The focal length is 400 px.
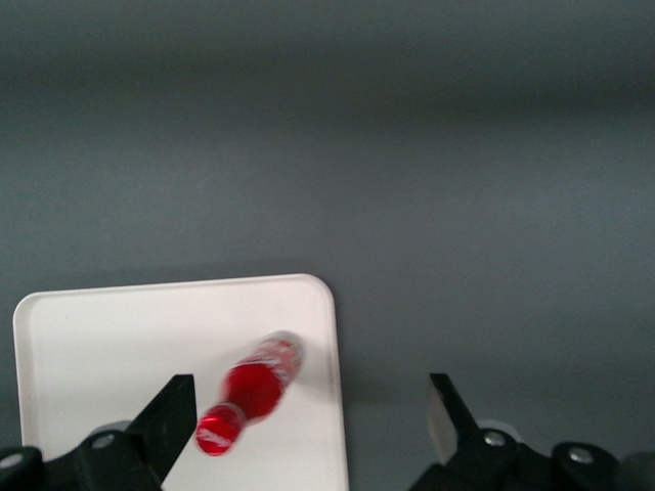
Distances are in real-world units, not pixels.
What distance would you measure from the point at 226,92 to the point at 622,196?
42.3cm

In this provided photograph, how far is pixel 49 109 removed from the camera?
0.433 metres

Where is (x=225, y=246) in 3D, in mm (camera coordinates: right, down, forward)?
(-118, 0, 437)

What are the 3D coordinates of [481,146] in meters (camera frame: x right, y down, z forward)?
(0.154, -0.103, 0.406)

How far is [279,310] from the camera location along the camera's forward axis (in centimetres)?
42.0

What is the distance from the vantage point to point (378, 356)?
1.392 ft

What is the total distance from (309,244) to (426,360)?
0.176 meters

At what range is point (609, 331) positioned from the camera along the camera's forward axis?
1.312 ft

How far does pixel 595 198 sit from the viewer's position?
0.397 metres

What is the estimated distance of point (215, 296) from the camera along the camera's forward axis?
42.6cm

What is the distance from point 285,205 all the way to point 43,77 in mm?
305

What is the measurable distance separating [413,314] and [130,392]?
32.5 cm

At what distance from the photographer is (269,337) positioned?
41.6 centimetres

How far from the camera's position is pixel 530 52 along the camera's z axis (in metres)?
0.402

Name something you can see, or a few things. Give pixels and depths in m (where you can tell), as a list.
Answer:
- tray (122, 348): 0.435 m
- bottle (256, 387)
